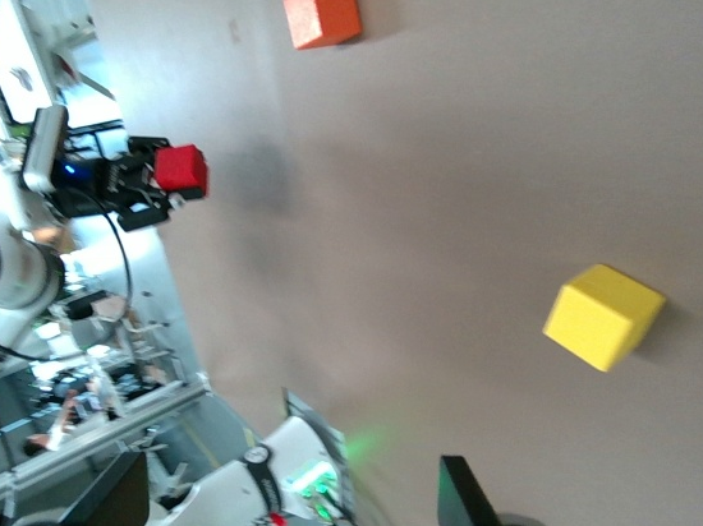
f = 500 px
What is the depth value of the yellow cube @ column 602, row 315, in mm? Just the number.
320

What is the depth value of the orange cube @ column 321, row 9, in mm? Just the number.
451

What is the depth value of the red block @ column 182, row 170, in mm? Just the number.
557

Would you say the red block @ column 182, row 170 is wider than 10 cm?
Nope.

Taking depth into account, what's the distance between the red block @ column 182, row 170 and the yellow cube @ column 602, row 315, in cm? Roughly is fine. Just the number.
45

